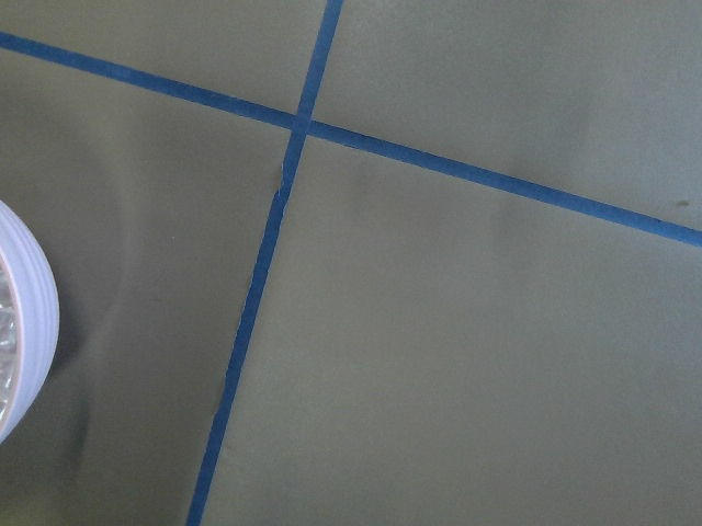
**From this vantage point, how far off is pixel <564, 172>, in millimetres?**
337 millimetres

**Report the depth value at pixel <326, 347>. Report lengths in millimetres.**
347 millimetres

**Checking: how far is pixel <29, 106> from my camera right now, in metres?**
0.332 metres

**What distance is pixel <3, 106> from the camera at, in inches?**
13.1 inches

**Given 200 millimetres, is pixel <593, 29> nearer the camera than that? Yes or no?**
No

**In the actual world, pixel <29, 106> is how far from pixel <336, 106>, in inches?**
7.9 inches

